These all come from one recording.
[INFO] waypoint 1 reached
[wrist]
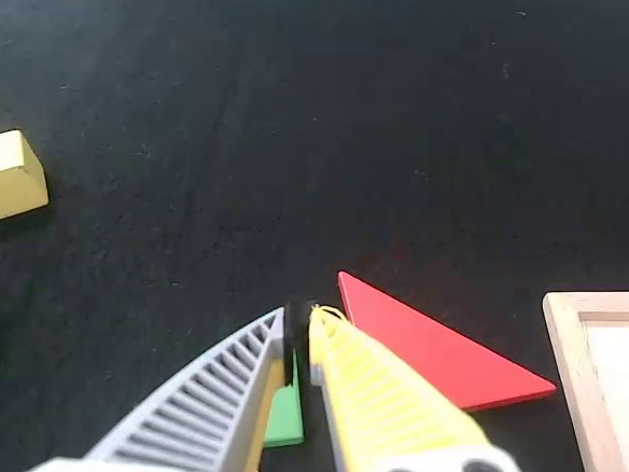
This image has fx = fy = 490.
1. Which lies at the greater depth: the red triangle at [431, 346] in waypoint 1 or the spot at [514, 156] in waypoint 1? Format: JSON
{"answer": "spot at [514, 156] in waypoint 1"}
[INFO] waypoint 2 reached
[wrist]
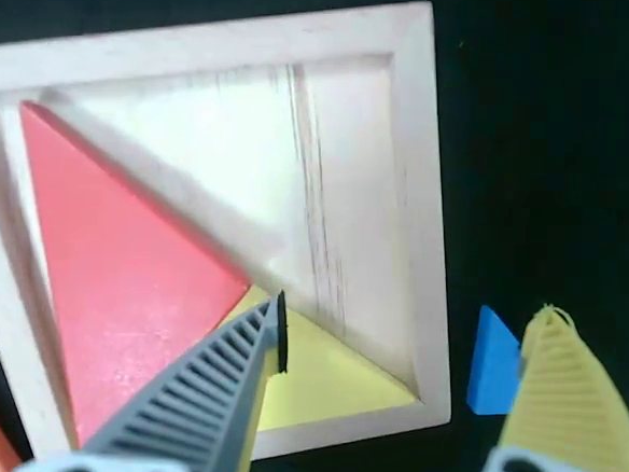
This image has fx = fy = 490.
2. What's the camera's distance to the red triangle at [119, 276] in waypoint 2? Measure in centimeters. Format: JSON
{"answer_cm": 12.8}
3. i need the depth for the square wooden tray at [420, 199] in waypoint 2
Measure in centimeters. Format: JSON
{"answer_cm": 13.3}
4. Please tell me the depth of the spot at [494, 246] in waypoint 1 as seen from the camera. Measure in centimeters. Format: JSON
{"answer_cm": 22.0}
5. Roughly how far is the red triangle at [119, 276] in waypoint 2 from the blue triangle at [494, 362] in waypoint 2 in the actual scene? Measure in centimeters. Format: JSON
{"answer_cm": 10.9}
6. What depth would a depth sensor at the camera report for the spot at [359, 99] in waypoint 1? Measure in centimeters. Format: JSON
{"answer_cm": 28.2}
